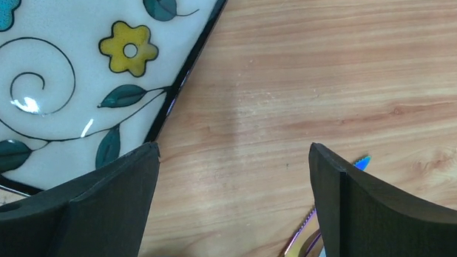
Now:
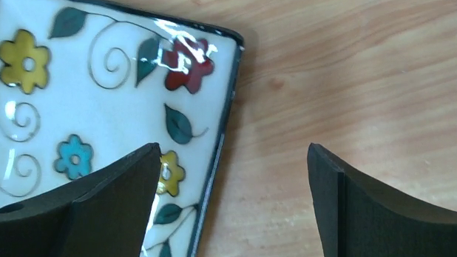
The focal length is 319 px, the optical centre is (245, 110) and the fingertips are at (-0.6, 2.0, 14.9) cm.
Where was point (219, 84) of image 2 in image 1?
out of view
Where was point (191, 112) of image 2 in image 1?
out of view
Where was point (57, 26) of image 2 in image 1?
out of view
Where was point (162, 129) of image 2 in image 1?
out of view
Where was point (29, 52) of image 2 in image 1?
out of view
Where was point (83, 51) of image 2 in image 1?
out of view
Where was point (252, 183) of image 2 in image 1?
[223, 69]
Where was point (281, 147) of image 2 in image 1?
[256, 39]
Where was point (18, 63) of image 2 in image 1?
out of view
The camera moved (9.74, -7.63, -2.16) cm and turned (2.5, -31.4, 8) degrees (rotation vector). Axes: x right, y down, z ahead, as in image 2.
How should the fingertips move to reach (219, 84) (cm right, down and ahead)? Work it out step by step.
In image 1: out of view, so can't triangulate
Depth ~ 21.2 cm
Right of the camera = (x - centre x) * depth / focal length = (219 - 245) * 21.2 / 319 = -1.7 cm
Down from the camera = (y - centre y) * depth / focal length = (84 - 110) * 21.2 / 319 = -1.7 cm
From the fingertips = (right, down, depth) - fingertips = (-1.7, -1.7, 21.2) - (-0.6, 2.0, 14.9) = (-1.1, -3.7, 6.3) cm
Between the fingers? no
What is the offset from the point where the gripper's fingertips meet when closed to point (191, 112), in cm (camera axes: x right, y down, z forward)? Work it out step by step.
In image 1: out of view, so can't triangulate
Depth ~ 22.1 cm
Right of the camera = (x - centre x) * depth / focal length = (191 - 245) * 22.1 / 319 = -3.7 cm
Down from the camera = (y - centre y) * depth / focal length = (112 - 110) * 22.1 / 319 = 0.1 cm
From the fingertips = (right, down, depth) - fingertips = (-3.7, 0.1, 22.1) - (-0.6, 2.0, 14.9) = (-3.1, -1.9, 7.2) cm
Between the fingers? no
